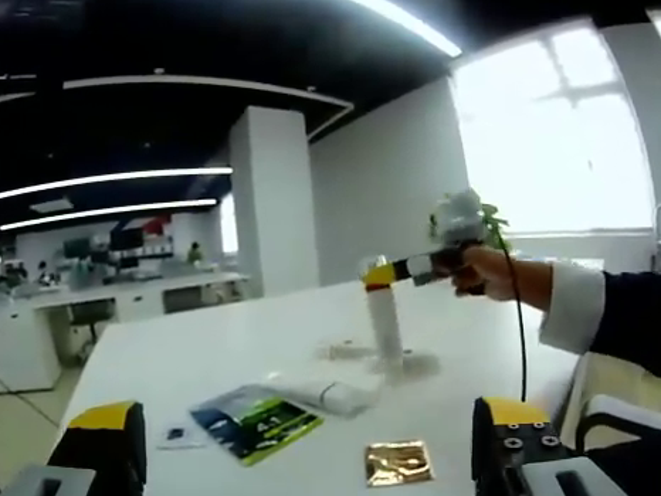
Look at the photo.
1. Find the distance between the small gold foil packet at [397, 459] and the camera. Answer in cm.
roughly 23.7cm
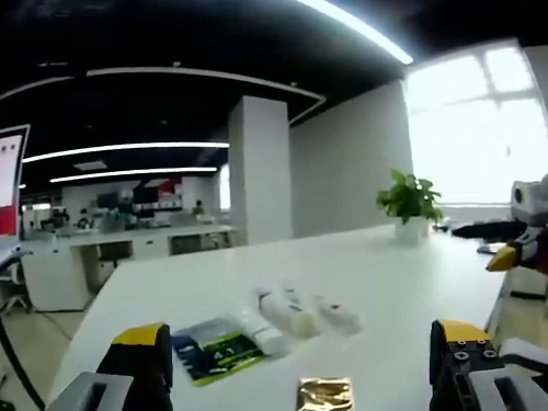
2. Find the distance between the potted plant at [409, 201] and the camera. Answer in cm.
roughly 100.3cm
